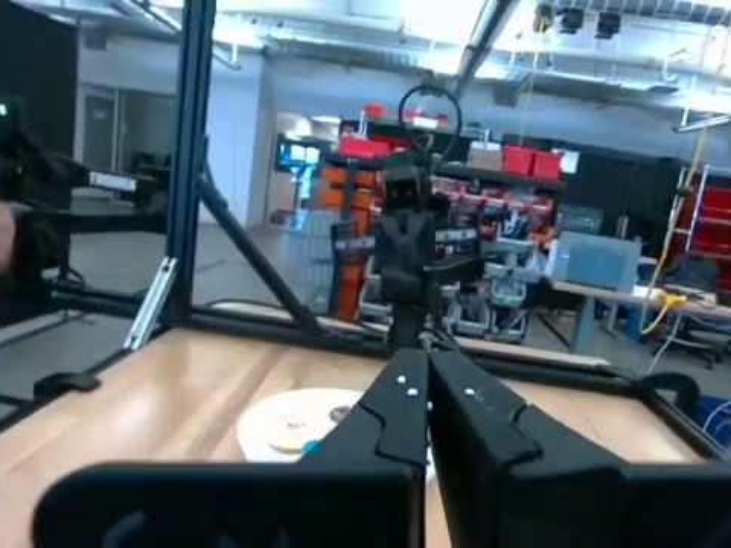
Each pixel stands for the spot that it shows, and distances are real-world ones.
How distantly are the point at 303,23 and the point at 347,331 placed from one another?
4.836 metres

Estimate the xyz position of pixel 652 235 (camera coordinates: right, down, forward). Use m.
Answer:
(2.151, -0.291, 3.633)

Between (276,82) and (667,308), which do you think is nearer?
(667,308)

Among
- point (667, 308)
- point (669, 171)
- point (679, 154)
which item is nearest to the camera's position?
point (667, 308)

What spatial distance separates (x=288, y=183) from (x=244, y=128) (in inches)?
27.05

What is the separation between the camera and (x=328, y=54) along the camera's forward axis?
492.9 centimetres

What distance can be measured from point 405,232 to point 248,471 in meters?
0.566

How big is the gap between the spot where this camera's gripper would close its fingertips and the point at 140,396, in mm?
513

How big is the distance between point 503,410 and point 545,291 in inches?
95.48

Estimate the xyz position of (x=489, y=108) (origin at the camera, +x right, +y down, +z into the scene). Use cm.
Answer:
(116.2, -154.4, 459.1)

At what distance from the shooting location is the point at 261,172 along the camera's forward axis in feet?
16.053

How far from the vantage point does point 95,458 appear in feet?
1.377

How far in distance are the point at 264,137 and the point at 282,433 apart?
478.9 cm

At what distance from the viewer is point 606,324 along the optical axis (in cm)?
362.3

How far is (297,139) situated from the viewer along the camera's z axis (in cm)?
482.3

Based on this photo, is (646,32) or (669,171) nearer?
(669,171)

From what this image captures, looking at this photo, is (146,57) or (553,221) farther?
(146,57)

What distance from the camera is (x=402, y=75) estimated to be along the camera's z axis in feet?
16.058

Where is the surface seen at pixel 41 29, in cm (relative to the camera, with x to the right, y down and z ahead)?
(-154.3, -116.6, 237.2)

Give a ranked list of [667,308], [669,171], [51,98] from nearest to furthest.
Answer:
[667,308] < [51,98] < [669,171]

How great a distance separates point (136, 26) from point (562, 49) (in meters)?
3.911

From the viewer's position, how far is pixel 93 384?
0.539 metres

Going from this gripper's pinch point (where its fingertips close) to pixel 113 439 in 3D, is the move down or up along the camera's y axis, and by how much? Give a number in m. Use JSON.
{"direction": "down", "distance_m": 0.132}

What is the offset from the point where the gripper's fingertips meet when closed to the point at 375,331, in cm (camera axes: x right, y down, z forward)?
(0.4, 7.8, 73.6)

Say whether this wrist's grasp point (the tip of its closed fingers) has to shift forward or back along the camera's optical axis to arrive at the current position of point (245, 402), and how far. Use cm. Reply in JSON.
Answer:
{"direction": "forward", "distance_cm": 44.8}

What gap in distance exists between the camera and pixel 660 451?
1.866 feet

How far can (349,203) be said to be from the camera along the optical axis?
2.641m
